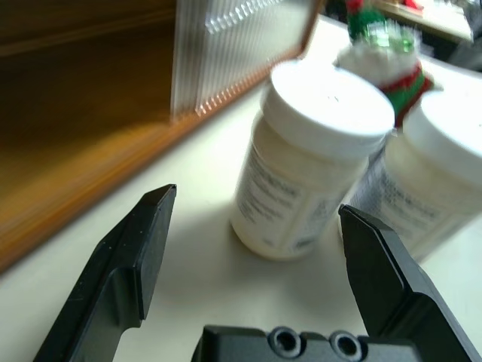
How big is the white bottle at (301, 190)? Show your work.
Actual size ≈ 10.8 cm
Edges: (278, 259), (342, 70)
Size in pixels = √((342 - 278)² + (259 - 70)²) = 200 px
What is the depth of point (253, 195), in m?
0.154
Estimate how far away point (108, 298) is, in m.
0.065
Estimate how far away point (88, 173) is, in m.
0.183
